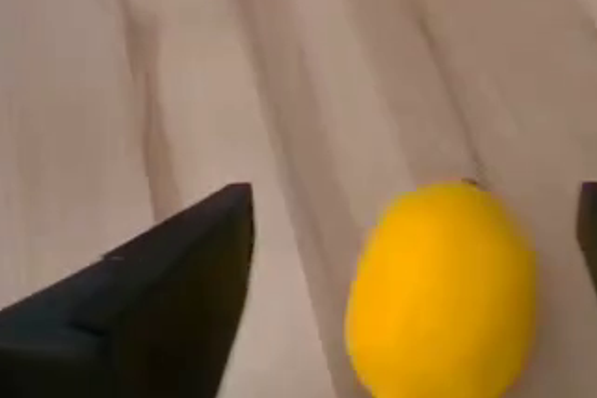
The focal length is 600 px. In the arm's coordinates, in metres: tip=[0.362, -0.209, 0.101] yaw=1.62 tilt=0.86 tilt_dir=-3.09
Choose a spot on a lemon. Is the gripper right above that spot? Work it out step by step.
Lemon: at (441, 302)
Where the gripper would land: (403, 292)
Offset right in the picture ≈ 0.010 m
Offset up in the picture ≈ -0.002 m
Picture right, in the arm's axes = (cos(yaw), sin(yaw)) = (cos(1.62), sin(1.62)) = (-0.049, 0.999)
Picture up, in the arm's axes = (-sin(yaw), cos(yaw)) = (-0.999, -0.049)
Move = offset right · picture right + offset up · picture up = 0.010 · (-0.049, 0.999) + (-0.002) · (-0.999, -0.049) = (0.002, 0.010) m
Goal = tip + move = (0.362, -0.209) + (0.002, 0.010) = (0.364, -0.199) m
Length of the move = √(0.002² + 0.010²) = 0.010 m
Lined up (within 0.02 m)? 0.010 < 0.02, so yes
